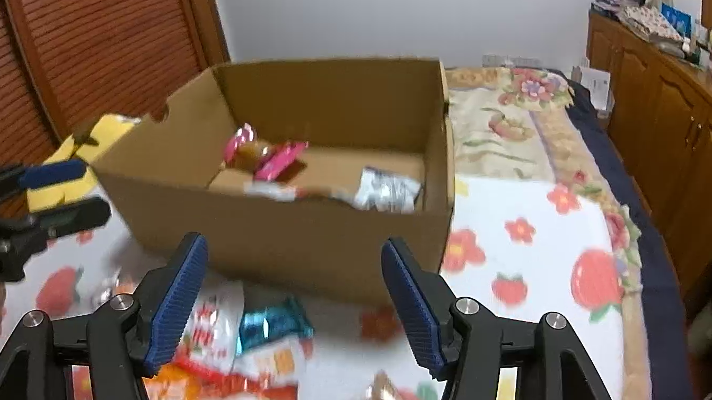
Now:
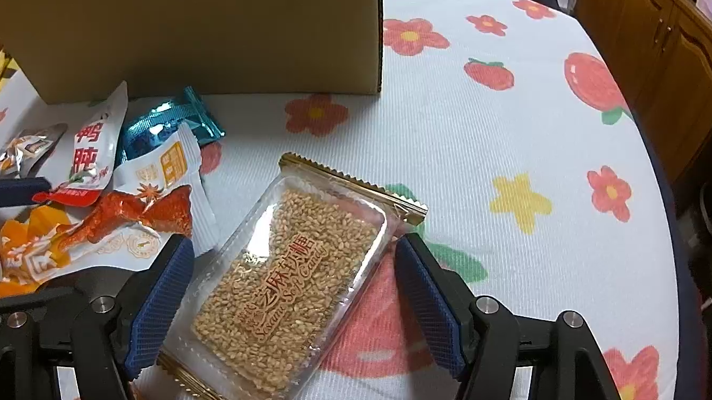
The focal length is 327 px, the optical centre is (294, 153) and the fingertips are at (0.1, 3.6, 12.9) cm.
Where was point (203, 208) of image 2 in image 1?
[304, 396]
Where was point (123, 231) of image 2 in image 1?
out of view
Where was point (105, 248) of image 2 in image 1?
out of view
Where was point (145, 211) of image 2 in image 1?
[263, 389]
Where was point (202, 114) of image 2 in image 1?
[301, 318]
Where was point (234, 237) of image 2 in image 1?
out of view
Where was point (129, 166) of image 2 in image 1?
[249, 356]
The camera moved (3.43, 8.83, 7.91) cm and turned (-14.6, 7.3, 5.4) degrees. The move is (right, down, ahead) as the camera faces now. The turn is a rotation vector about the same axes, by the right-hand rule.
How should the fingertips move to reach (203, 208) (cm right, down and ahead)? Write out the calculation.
In image 1: (304, 396)
Lens distortion: too large to triangulate
Estimated depth ≈ 13.0 cm
Right of the camera = (x - centre x) × depth / focal length = (203 - 294) × 13.0 / 327 = -3.6 cm
Down from the camera = (y - centre y) × depth / focal length = (208 - 153) × 13.0 / 327 = 2.2 cm
Offset = (right, down, depth) - fingertips = (-3.6, 2.2, 13.0) - (0.1, 3.6, 12.9) = (-3.7, -1.4, 0.1) cm
Between the fingers? maybe
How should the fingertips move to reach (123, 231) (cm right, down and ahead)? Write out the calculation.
In image 1: out of view, so can't triangulate
Estimated depth ≈ 13.1 cm
Right of the camera ≈ -7.7 cm
Down from the camera ≈ 3.5 cm
Offset = (right, down, depth) - fingertips = (-7.7, 3.5, 13.1) - (0.1, 3.6, 12.9) = (-7.8, -0.1, 0.2) cm
Between the fingers? no
